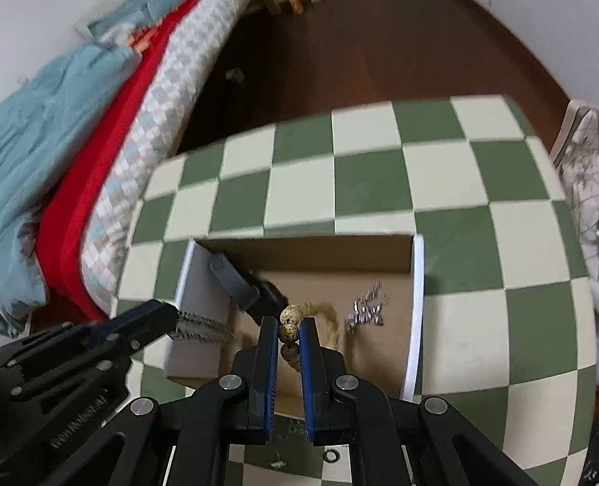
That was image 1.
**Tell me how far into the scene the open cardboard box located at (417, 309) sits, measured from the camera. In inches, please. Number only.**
6.0

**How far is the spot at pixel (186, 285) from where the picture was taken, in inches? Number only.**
8.7

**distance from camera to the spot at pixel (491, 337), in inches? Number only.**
7.3

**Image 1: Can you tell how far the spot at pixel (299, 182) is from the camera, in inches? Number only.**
12.1

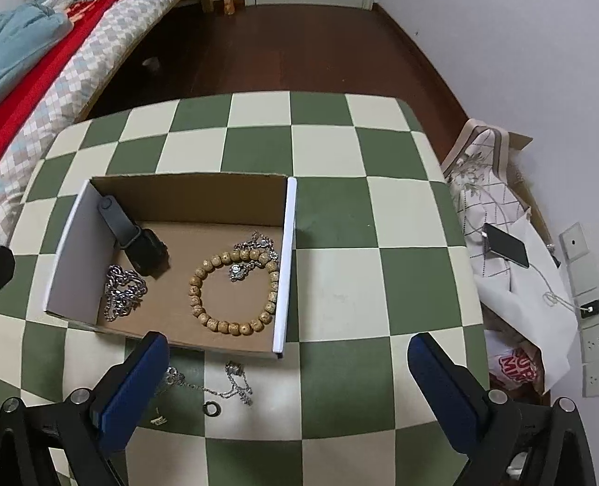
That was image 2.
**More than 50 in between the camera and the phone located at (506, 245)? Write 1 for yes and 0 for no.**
0

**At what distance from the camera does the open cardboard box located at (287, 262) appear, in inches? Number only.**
6.7

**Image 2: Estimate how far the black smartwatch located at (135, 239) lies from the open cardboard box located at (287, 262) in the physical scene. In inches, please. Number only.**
5.0

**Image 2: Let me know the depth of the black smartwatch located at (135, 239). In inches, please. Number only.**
7.9

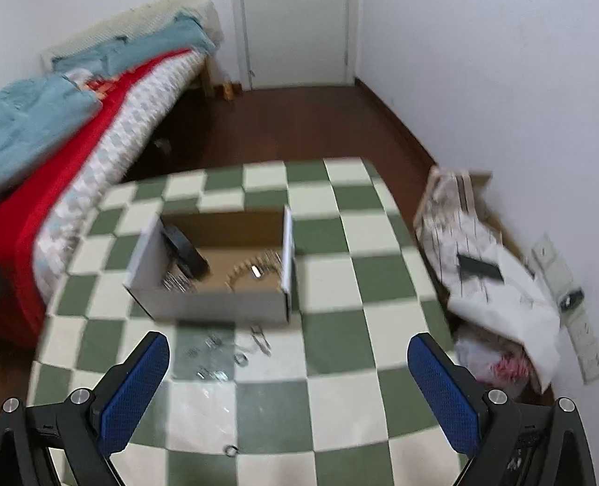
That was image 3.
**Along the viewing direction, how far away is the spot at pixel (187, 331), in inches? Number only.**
12.3

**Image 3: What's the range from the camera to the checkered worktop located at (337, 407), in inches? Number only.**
10.1

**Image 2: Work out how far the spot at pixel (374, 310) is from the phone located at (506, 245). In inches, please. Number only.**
20.6

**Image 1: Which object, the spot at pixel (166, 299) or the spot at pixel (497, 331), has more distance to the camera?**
spot at pixel (166, 299)

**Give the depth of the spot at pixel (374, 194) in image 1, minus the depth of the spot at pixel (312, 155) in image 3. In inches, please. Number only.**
-43.9

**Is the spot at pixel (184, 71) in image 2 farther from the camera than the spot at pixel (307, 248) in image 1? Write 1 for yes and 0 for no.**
1

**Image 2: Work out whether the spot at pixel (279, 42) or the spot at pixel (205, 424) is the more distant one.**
spot at pixel (279, 42)

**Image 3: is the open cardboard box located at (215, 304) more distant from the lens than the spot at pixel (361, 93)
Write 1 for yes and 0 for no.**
0

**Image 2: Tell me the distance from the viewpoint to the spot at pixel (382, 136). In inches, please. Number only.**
12.6

